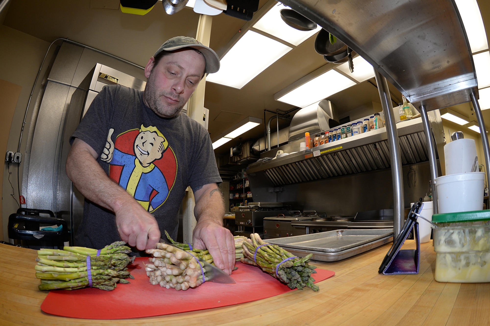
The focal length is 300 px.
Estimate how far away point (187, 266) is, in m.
0.556
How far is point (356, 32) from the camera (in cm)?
64.3
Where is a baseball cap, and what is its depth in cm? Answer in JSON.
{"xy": [194, 45], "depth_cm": 95.3}
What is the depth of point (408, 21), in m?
0.618
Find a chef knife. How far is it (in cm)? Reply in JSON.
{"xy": [214, 272], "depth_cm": 59.7}
